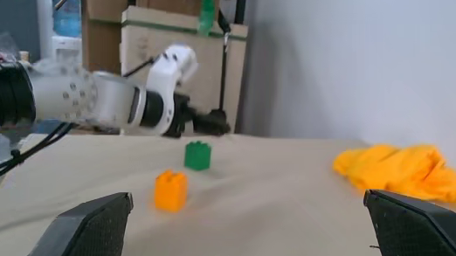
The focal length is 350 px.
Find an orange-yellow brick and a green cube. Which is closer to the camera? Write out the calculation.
Orange-yellow brick: at (170, 191), depth ≈ 40.2 cm
Green cube: at (197, 150), depth ≈ 54.6 cm
Depths: 40.2 < 54.6
Closer: orange-yellow brick
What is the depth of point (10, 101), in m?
0.298
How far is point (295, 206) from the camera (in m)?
0.468
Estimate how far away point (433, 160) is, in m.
0.584
